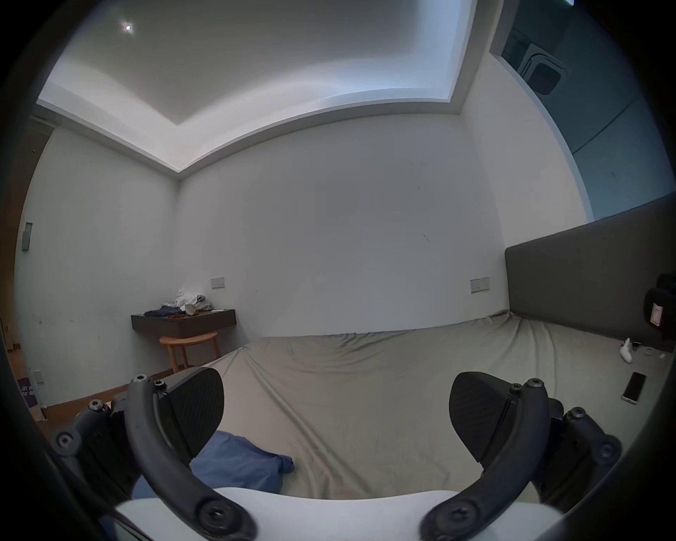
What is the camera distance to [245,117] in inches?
63.80

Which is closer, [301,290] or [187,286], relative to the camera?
[301,290]

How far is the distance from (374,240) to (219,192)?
5.245 feet

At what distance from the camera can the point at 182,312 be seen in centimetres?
118.9

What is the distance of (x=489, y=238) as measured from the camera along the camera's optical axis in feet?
4.078

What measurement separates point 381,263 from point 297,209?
78.9cm

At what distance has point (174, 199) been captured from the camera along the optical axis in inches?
71.34

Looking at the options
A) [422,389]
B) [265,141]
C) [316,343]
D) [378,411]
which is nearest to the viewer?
[378,411]

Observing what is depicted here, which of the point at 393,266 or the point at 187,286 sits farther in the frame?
the point at 187,286

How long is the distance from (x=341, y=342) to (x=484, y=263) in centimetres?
119.1

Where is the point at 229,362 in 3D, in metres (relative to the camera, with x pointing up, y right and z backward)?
(-0.505, -0.605, -0.932)

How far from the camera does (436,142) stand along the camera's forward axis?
4.426 ft

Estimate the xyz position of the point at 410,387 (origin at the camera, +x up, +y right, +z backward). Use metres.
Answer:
(-0.398, 0.247, -0.587)

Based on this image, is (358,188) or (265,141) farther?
(265,141)

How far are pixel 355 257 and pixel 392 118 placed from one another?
4.419 ft

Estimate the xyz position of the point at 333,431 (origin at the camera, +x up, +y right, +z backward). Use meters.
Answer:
(-0.414, -0.012, -0.410)

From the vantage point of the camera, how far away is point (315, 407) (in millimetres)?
533

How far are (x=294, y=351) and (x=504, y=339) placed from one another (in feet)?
3.844

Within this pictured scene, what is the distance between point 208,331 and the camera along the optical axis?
4.122ft

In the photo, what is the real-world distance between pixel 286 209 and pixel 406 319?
4.144 feet

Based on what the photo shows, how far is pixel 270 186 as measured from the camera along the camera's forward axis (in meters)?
1.602

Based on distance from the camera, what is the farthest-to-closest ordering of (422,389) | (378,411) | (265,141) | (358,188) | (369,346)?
(265,141)
(358,188)
(369,346)
(422,389)
(378,411)

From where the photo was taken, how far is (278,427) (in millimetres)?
430
